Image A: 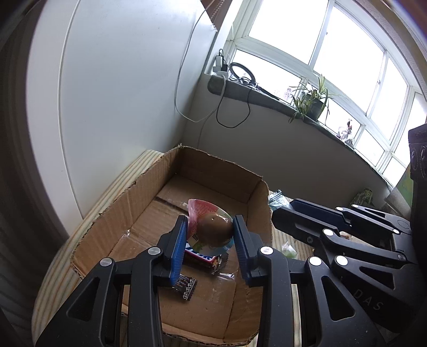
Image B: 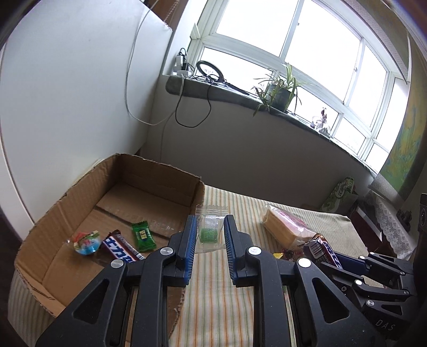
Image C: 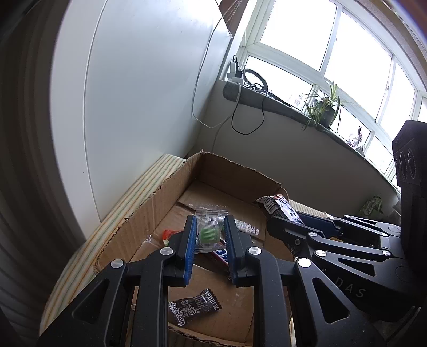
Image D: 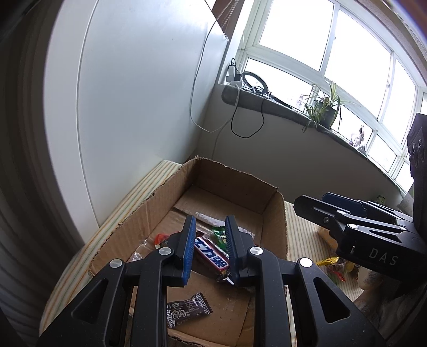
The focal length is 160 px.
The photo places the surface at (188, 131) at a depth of 51.9 centimeters.
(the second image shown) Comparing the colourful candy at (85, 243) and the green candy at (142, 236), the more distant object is the green candy.
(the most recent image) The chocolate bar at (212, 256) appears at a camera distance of 18.3 centimeters.
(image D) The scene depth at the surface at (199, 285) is 16.1 centimeters.
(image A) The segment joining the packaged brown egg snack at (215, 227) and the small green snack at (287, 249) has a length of 21.0 centimeters.
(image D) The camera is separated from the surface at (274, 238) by 20.9 centimeters.
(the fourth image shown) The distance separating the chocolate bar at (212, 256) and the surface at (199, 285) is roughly 4.0 centimeters.
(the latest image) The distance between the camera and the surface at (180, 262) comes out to 7.4 centimeters.
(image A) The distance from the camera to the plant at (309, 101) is 56.1 centimeters.
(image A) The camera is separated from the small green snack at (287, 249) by 24.4 centimeters.
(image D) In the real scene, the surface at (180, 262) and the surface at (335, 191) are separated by 93.4 centimeters, point to point.
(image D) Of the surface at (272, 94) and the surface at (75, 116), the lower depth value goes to the surface at (75, 116).
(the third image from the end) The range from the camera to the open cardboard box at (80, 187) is 17.7 centimeters.
